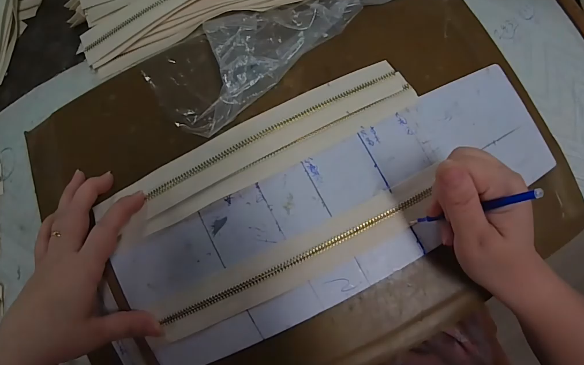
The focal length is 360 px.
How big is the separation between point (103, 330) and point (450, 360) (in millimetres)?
349

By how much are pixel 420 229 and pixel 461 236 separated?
0.197 feet

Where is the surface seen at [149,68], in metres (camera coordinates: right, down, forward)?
(-0.132, -0.101, 0.291)

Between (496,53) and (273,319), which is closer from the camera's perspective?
(273,319)

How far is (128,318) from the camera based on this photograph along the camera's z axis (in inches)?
8.88

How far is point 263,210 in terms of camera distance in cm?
26.2

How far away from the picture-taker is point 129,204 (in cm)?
24.6

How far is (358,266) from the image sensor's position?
252mm

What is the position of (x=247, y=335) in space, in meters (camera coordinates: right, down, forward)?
(-0.034, 0.111, 0.242)

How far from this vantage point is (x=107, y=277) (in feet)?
0.820

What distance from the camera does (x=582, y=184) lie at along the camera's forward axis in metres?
0.266

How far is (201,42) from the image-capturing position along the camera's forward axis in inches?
11.53

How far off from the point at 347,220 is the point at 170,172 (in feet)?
0.461

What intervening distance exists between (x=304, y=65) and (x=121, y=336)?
10.12 inches

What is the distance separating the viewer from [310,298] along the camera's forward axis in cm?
24.8

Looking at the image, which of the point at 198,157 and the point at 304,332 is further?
the point at 198,157

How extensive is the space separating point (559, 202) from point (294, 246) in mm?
242

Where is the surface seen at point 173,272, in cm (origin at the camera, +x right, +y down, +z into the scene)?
(-9.1, 6.7, 25.3)

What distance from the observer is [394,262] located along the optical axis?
0.822 ft

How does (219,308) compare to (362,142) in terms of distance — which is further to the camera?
(362,142)

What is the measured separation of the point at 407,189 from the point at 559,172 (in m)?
0.162
